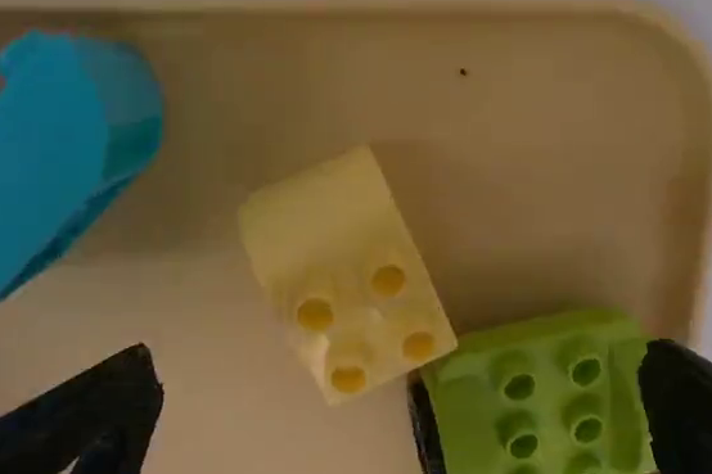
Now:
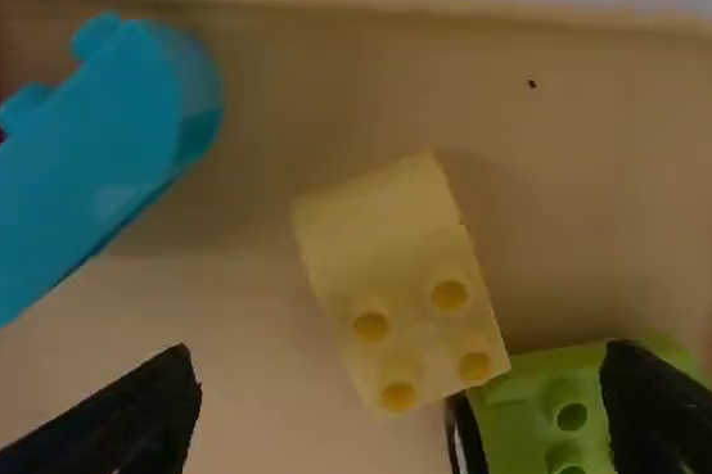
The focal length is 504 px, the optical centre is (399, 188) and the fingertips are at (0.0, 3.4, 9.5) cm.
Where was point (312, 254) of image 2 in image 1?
[255, 250]
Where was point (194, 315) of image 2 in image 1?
[154, 314]
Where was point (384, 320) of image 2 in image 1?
[328, 307]
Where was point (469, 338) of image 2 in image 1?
[412, 319]
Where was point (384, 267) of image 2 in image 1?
[324, 257]
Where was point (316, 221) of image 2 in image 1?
[260, 218]
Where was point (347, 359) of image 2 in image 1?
[296, 347]
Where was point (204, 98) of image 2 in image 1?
[138, 108]
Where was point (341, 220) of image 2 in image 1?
[282, 215]
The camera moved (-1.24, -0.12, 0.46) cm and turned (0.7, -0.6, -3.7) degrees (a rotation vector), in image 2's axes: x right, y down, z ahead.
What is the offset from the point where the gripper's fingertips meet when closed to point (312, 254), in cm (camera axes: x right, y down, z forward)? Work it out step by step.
In image 1: (255, 250)
Lens distortion: small
Without the rotation = (255, 250) rotated by (-0.7, 0.6, 3.7) degrees = (257, 247)
Disparity in x = 257 - 312 = -55 px
Pixels from centre = 257 - 399 = -142 px
Depth = (focal length * move right - pixels from centre * move ahead) / disparity = (504 * (-1.24) - (-142) * 0.46) / (-55) = (-624.96 - (-65.32)) / (-55) = -559.64 / (-55) = 10.2 cm
Right of the camera = (x - centre x) * depth / focal length = (312 - 399) * 10.2 / 504 = -1.8 cm
Down from the camera = (y - centre y) * depth / focal length = (254 - 188) * 10.2 / 504 = 1.3 cm
Offset = (right, down, depth) - fingertips = (-1.8, 1.3, 10.2) - (0.0, 3.4, 9.5) = (-1.8, -2.1, 0.7) cm
Between the fingers? no
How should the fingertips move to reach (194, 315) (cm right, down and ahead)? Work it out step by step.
In image 1: (154, 314)
Lens distortion: small
Without the rotation = (154, 314) rotated by (-0.7, 0.6, 3.7) degrees = (152, 304)
Disparity in x = 152 - 194 = -42 px
Pixels from centre = 152 - 399 = -247 px
Depth = (focal length * move right - pixels from centre * move ahead) / disparity = (504 * (-1.24) - (-247) * 0.46) / (-42) = (-624.96 - (-113.62)) / (-42) = -511.34 / (-42) = 12.2 cm
Right of the camera = (x - centre x) * depth / focal length = (194 - 399) * 12.2 / 504 = -5.0 cm
Down from the camera = (y - centre y) * depth / focal length = (315 - 188) * 12.2 / 504 = 3.1 cm
Offset = (right, down, depth) - fingertips = (-5.0, 3.1, 12.2) - (0.0, 3.4, 9.5) = (-5.0, -0.3, 2.7) cm
Between the fingers? no
